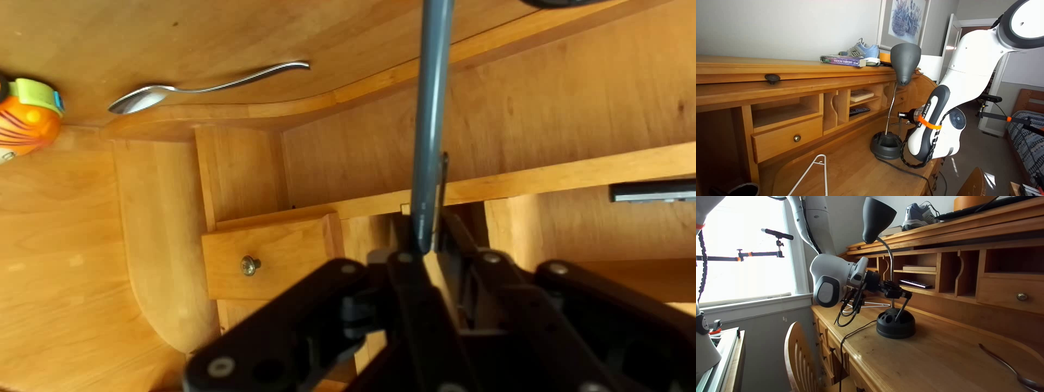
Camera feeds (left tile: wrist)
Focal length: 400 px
Prompt: Depth estimate for the black pen at (431, 120), please. Give it in m. Answer in a sentence.
Response: The depth is 0.141 meters.

Prompt: For this image, determine the depth of the spot at (126, 127). Give it in m. Answer in a sentence.
Response: It's 0.491 meters away.

Prompt: Is the distance from the camera to the spot at (198, 316) greater than the distance to the spot at (346, 242)?
Response: Yep.

Prompt: Estimate the true distance between the spot at (612, 90) and the black pen at (431, 120). Give it in m. Tell me briefly.
Response: Roughly 0.319 meters in a straight line.

